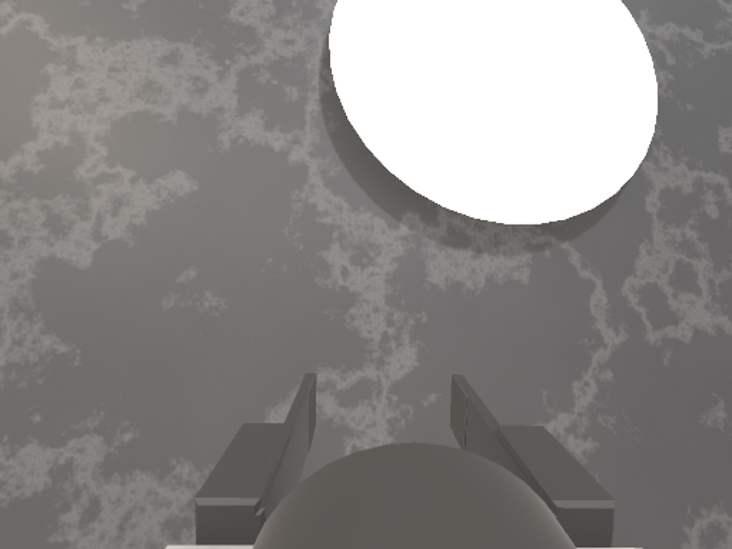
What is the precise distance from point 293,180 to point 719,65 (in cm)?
32.7

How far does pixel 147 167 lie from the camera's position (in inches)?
8.44

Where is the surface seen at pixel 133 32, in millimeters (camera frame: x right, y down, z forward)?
(-138, -144, 229)

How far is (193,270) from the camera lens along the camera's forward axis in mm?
206

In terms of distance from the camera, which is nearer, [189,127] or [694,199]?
[189,127]

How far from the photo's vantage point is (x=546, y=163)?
0.240 meters

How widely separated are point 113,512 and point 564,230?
0.285 m

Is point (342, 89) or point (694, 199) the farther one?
point (694, 199)

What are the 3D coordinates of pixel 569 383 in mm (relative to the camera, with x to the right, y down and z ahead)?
(117, 63, 221)

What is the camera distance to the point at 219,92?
229 millimetres

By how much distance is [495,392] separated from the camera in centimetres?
21.5

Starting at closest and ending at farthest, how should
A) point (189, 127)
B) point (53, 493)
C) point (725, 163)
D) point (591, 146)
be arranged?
point (53, 493) → point (189, 127) → point (591, 146) → point (725, 163)

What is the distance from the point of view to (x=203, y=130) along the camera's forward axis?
0.731ft

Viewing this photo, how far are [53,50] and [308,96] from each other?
0.146 metres

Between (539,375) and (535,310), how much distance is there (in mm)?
37

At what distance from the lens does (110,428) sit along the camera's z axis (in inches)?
7.34

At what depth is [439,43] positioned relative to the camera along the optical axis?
0.826 ft
